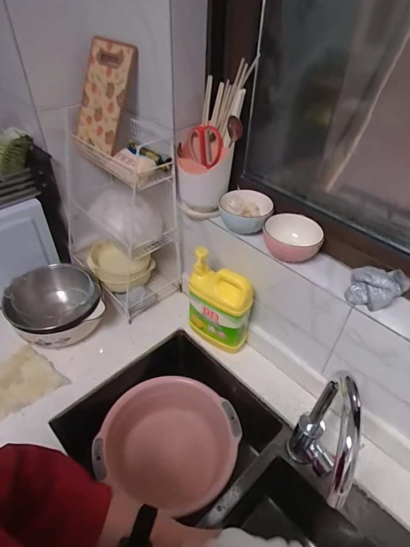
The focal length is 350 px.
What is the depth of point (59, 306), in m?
0.84
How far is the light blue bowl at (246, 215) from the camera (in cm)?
75.8
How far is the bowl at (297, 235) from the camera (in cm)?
69.9
